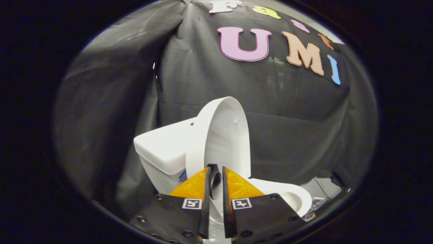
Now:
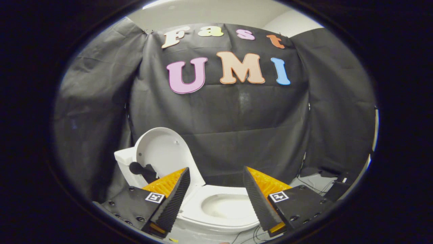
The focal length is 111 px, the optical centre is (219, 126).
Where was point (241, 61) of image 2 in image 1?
[305, 48]
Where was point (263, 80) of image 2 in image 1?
[322, 73]
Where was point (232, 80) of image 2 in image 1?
[298, 62]
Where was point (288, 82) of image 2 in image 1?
[339, 82]
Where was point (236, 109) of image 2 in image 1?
[295, 94]
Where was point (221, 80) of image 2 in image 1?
[288, 58]
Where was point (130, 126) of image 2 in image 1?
[158, 91]
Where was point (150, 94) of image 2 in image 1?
[191, 54]
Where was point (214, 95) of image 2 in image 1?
[276, 72]
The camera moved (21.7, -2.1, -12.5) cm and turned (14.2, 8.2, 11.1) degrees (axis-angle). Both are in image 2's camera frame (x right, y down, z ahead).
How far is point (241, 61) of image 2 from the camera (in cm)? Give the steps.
Same point in image 1: (305, 48)
Lens distortion: too large to triangulate
Estimated depth ≈ 68.7 cm
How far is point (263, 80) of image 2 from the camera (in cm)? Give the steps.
Same point in image 1: (322, 73)
Lens distortion: too large to triangulate
Estimated depth ≈ 72.4 cm
